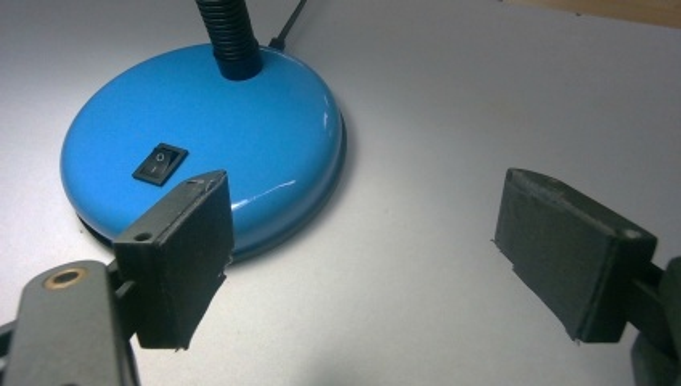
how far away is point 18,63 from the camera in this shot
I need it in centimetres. Point 18,63 sits about 24 cm away.
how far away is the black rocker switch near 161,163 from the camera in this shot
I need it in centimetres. The black rocker switch near 161,163 sits about 16 cm away.
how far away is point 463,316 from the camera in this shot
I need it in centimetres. Point 463,316 sits about 14 cm away.
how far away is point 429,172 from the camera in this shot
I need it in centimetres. Point 429,172 sits about 19 cm away.
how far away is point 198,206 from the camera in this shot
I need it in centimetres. Point 198,206 sits about 8 cm away.
